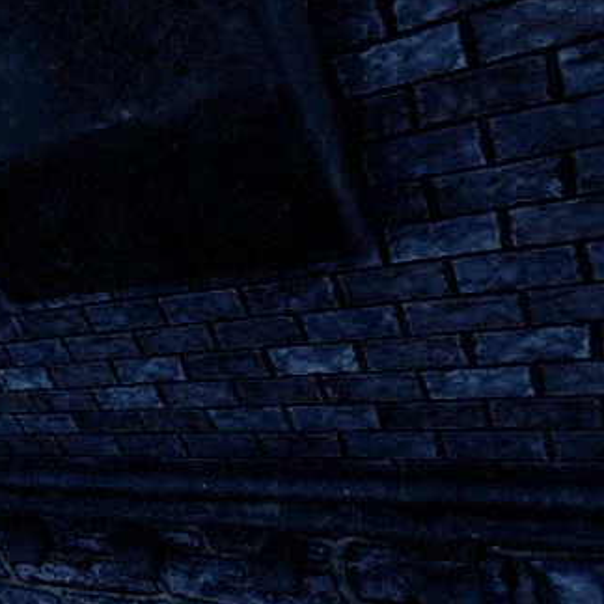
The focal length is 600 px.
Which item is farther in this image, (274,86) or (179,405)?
(179,405)

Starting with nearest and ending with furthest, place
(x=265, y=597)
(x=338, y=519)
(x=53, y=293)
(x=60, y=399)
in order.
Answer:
(x=53, y=293) → (x=60, y=399) → (x=338, y=519) → (x=265, y=597)

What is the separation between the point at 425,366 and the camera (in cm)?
236

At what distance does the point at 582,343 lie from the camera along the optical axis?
219 cm

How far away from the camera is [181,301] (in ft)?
7.85

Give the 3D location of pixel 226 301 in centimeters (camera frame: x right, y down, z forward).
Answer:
(-31, -1, 235)

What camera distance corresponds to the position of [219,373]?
2.59 m

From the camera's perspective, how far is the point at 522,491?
2.57 metres

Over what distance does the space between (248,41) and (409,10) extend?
2.03ft

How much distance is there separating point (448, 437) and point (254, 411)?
76 centimetres

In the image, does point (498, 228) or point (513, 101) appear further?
point (498, 228)

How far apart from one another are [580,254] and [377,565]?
102 inches

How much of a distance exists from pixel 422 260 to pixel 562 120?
59 centimetres

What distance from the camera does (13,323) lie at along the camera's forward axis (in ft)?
8.74

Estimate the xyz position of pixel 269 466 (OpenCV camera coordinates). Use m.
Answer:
(-0.18, 0.72, 2.86)

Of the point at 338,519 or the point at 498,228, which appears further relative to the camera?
the point at 338,519

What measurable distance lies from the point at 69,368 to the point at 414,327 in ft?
5.19

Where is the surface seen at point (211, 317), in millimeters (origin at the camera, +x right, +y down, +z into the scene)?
(-375, 56, 2417)

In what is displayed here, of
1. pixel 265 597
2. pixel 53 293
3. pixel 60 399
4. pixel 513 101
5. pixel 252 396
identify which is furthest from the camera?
pixel 265 597

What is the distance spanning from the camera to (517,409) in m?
2.40

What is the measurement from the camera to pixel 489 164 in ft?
6.13

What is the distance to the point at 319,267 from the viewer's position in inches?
86.0

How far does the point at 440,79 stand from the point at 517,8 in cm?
25
